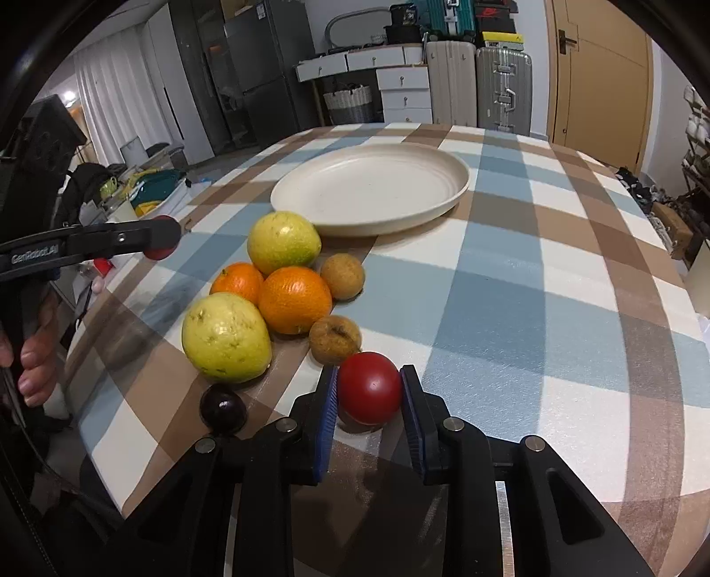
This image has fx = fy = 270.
The smaller red tomato at pixel (370,386) sits 4.1 in from the camera.
The depth of the plate at pixel (372,187) is 10.5 in.
As far as I can tell, the surface at (328,105) is 63.7 in from the camera.
Looking at the surface at (486,266) and the surface at (337,469), the camera sits closer to the surface at (337,469).
The vector from the dark plum at pixel (222,410) to the plate at pixel (372,187) has a length of 9.7 in.
